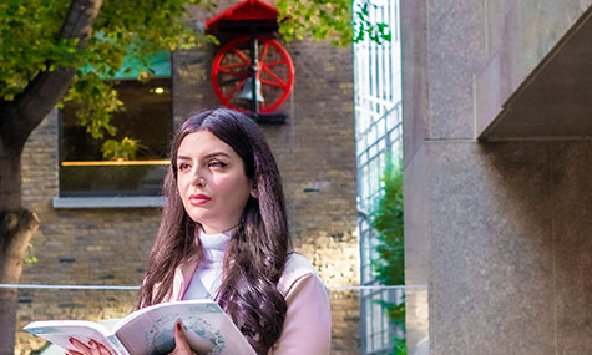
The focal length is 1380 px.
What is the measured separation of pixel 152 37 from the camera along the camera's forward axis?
15106 mm

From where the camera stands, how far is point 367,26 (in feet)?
49.4

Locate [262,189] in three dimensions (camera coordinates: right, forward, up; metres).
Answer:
(-0.07, 2.86, -0.03)

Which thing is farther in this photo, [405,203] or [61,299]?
[61,299]

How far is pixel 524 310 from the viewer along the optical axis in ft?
18.2

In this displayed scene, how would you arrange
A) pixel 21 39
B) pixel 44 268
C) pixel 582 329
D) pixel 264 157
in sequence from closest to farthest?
pixel 264 157
pixel 582 329
pixel 21 39
pixel 44 268

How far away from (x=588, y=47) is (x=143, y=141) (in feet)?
42.6

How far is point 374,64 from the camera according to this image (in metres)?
19.3

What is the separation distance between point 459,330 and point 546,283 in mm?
395

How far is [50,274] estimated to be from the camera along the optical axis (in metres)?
16.4

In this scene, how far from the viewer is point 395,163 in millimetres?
18882

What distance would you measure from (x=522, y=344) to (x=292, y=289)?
3000mm

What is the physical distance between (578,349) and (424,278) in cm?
68

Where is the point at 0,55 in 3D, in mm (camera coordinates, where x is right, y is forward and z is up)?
(-2824, 13153, 1169)

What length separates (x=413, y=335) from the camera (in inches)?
235

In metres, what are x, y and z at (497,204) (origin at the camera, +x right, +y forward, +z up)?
(0.81, 5.56, -0.11)

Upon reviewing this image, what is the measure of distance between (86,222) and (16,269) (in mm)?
3329

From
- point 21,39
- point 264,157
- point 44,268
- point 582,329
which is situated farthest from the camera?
point 44,268

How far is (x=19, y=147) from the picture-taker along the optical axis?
44.1 feet

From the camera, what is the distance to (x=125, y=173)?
1671 cm

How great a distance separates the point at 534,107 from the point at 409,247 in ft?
4.28

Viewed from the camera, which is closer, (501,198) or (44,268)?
(501,198)

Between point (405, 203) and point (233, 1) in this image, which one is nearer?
point (405, 203)
